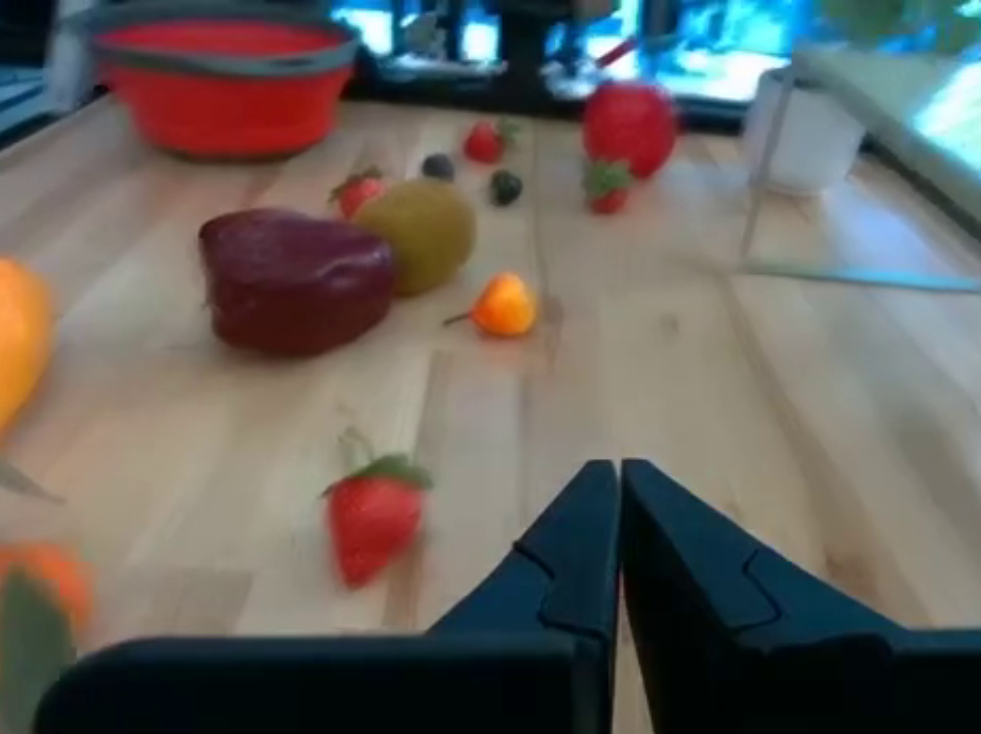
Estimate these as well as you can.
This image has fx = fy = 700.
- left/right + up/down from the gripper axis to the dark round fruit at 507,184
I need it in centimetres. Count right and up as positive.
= (-5.3, +1.1)
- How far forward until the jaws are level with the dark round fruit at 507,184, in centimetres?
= 40.8
